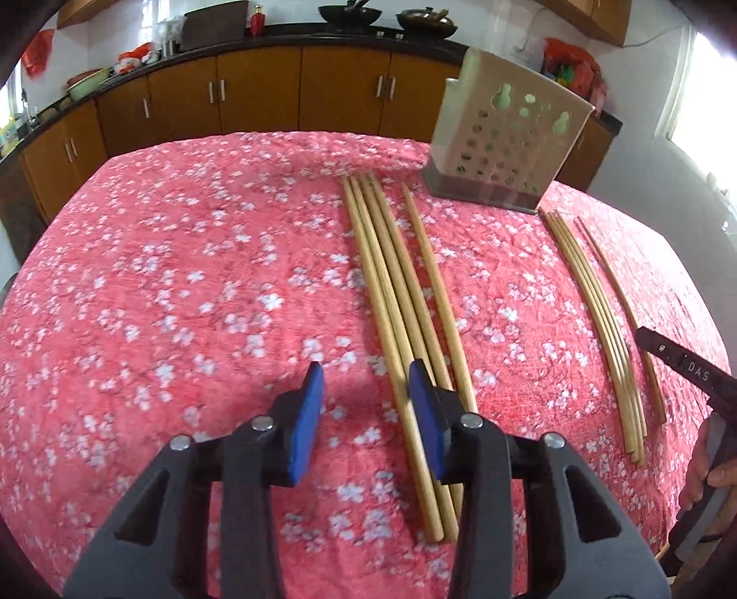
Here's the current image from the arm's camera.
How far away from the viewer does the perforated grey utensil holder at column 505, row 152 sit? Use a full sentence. From the lens, the perforated grey utensil holder at column 505, row 152 is about 206 millimeters away.
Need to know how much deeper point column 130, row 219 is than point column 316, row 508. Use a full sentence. Along the viewing axis, point column 130, row 219 lies beyond point column 316, row 508 by 87 millimeters.
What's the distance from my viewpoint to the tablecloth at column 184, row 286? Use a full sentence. The depth of the tablecloth at column 184, row 286 is 150 millimeters.
